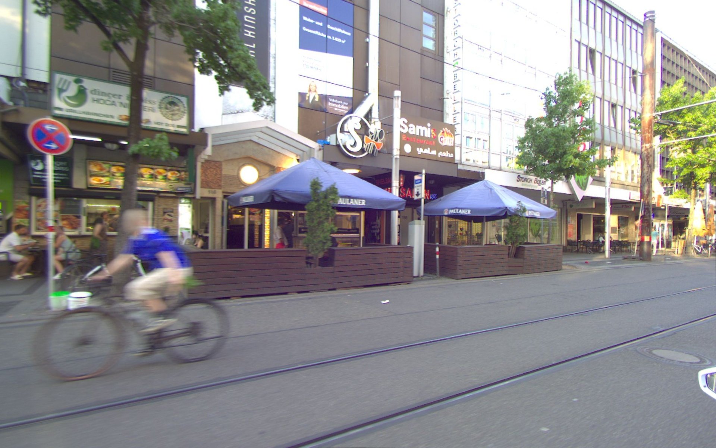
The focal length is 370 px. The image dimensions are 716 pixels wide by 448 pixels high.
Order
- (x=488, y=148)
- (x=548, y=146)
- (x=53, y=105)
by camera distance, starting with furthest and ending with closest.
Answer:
(x=488, y=148) → (x=548, y=146) → (x=53, y=105)

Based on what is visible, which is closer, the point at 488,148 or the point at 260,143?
the point at 260,143

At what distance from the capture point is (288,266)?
8.39 m

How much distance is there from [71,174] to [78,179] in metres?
0.20

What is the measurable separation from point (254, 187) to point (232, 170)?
12.6 feet

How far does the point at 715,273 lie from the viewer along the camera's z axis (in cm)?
1359

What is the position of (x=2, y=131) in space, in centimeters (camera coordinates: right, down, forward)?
(-809, -205, 828)

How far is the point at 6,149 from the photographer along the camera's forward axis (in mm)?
8799

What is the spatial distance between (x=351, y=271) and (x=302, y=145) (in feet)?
17.4

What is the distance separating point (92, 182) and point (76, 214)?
997mm

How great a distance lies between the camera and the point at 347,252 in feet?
30.0

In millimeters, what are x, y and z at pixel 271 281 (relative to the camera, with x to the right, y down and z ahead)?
(-1983, 1174, 8157)

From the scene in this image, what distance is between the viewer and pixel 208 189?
12248 millimetres

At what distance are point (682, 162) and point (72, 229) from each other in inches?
1241

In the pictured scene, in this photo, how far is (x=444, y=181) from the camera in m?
18.0

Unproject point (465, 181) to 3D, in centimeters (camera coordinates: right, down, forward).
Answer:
(493, -202, 1719)

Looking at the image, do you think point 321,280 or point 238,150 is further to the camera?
point 238,150

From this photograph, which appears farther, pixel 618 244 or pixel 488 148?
pixel 618 244

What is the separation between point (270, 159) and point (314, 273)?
6166 millimetres

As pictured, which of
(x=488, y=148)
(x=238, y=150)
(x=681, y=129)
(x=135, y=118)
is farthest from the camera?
(x=681, y=129)

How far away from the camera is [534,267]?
44.4ft

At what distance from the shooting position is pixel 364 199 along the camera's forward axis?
31.9 feet

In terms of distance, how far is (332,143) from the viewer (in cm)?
1206
